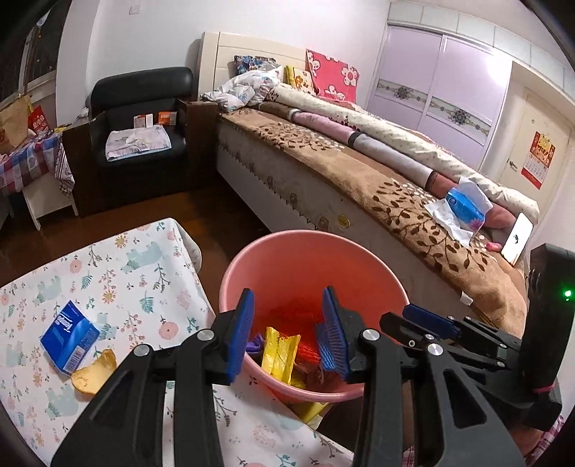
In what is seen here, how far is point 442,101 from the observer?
1715mm

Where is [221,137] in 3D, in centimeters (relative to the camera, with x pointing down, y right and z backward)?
(-56.1, -37.1, -111.6)

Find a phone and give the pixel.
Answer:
(517, 239)

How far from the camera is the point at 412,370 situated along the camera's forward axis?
6.2 cm

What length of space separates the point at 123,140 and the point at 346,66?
2315mm

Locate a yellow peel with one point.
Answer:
[94, 375]

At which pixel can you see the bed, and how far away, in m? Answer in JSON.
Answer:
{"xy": [359, 172], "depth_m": 0.601}

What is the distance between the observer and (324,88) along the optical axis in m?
1.808

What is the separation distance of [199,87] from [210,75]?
5.28 inches

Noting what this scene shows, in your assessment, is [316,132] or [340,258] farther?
[316,132]

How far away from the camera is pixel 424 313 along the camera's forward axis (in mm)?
163

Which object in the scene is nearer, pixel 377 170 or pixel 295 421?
pixel 295 421

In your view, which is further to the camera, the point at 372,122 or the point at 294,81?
the point at 294,81

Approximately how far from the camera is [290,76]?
154.5 cm

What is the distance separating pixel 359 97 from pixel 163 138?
2457 millimetres

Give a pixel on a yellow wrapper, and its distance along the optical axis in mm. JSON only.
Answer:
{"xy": [278, 354], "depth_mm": 284}

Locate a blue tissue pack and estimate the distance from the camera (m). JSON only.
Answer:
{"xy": [463, 210], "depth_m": 0.447}

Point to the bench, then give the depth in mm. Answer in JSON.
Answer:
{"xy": [143, 273], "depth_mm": 237}

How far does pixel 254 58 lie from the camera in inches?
51.01

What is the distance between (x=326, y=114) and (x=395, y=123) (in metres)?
2.083

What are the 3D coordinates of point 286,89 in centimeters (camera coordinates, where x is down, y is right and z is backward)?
(-87.3, -0.9, -110.3)

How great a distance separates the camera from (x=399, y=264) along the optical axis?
1.589 ft

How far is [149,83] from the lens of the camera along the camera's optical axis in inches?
40.16
